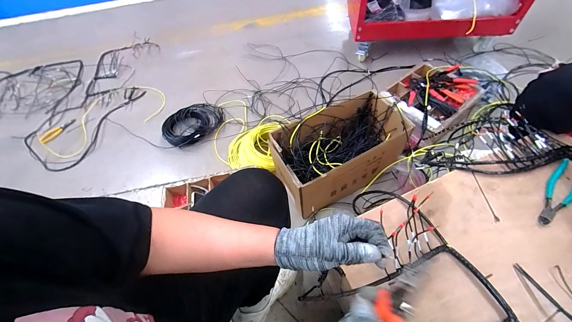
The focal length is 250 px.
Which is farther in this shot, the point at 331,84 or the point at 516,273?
the point at 331,84

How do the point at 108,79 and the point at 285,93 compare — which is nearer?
the point at 285,93

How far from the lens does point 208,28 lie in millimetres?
1523

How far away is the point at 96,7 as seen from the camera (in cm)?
181.3

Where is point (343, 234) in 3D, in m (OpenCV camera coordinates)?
(0.070, 0.090, 0.307)

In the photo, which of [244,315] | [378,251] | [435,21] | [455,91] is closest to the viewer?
[378,251]

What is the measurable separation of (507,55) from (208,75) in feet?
4.949

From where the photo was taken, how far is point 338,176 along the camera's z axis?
72.3cm

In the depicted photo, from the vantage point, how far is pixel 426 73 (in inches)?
41.57

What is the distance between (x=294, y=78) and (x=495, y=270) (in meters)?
1.045

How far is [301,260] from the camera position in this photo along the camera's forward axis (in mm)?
306

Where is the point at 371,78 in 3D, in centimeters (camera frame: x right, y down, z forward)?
(42.3, -40.6, 123.4)

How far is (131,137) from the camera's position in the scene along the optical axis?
3.828ft

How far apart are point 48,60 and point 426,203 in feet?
6.774

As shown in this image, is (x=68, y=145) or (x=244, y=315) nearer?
(x=244, y=315)

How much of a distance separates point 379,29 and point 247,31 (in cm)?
77.0

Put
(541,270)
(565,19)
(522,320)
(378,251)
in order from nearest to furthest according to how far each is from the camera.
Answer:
1. (378,251)
2. (522,320)
3. (541,270)
4. (565,19)

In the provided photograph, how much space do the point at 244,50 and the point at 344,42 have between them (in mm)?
591

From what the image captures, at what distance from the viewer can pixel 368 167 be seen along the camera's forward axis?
2.610ft

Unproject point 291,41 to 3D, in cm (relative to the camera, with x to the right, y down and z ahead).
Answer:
(3.2, -69.0, 145.3)

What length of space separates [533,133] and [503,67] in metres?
0.788

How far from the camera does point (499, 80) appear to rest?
1.107 meters

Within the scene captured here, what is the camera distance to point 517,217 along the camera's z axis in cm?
51.9
